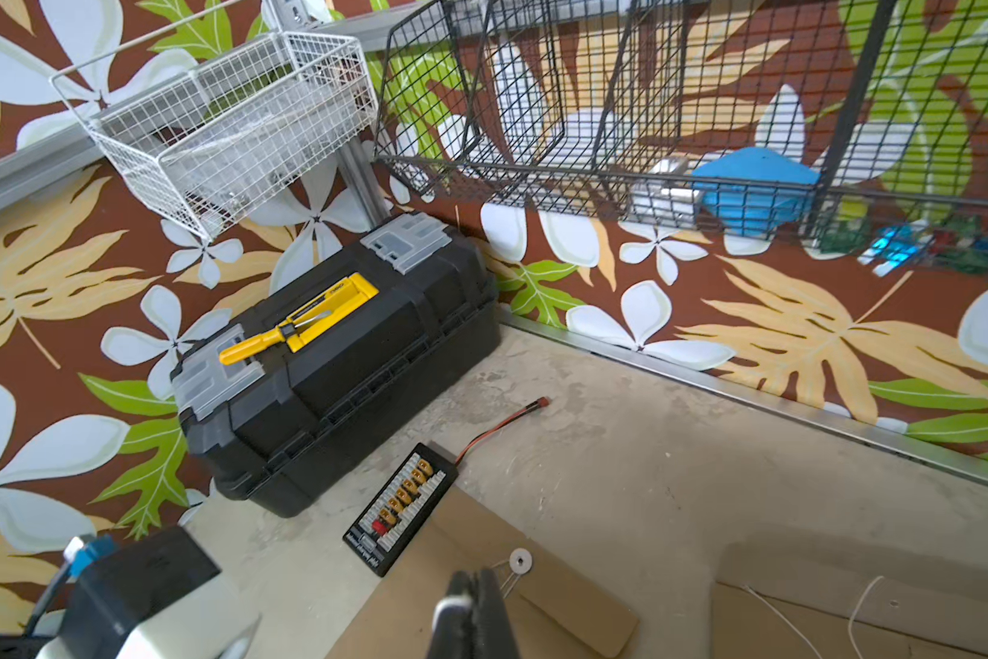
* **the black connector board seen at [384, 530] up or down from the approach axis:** down
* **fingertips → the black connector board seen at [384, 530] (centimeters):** 41.5
